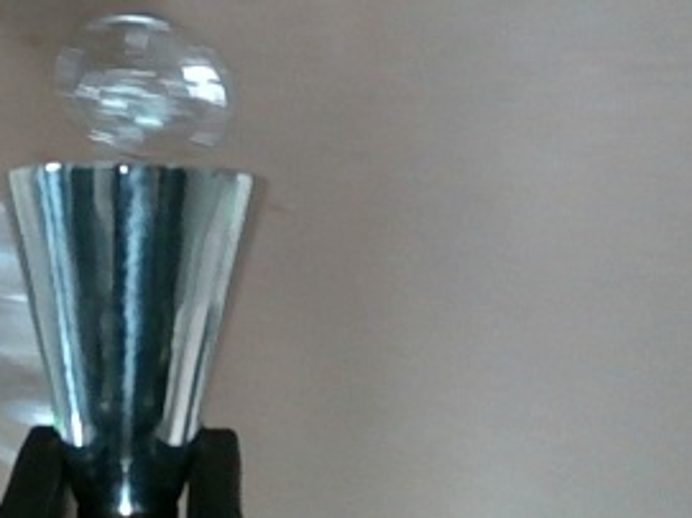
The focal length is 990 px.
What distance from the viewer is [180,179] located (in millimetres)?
140

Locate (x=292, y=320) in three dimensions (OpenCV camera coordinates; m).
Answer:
(-0.026, 0.028, 0.474)

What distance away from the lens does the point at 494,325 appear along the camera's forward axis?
460 mm

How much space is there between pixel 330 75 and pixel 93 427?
25.6 centimetres

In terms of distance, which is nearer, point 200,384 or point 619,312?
point 200,384

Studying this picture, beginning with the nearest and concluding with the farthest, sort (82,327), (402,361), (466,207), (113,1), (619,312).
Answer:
1. (82,327)
2. (113,1)
3. (466,207)
4. (619,312)
5. (402,361)

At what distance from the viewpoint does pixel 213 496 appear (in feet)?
0.461

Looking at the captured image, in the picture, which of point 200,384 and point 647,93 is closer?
point 200,384

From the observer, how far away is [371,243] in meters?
0.437

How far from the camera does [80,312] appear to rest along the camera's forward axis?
144mm

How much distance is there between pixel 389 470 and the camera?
0.539 meters

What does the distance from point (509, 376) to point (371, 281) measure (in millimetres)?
82

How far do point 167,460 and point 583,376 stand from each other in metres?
0.351

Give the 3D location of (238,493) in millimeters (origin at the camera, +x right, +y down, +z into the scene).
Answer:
(-16, 33, 143)

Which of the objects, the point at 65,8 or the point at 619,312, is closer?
the point at 65,8

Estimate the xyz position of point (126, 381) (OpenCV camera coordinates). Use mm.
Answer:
(-32, 18, 145)

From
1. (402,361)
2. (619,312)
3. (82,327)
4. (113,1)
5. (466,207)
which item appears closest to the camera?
(82,327)

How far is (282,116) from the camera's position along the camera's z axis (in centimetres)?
39.8

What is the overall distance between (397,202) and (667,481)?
20.5 centimetres

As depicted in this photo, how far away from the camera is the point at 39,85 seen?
0.399 m

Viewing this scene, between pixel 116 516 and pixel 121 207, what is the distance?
0.046 meters

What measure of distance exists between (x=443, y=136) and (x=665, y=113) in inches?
3.15

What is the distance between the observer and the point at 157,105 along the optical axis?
397 mm
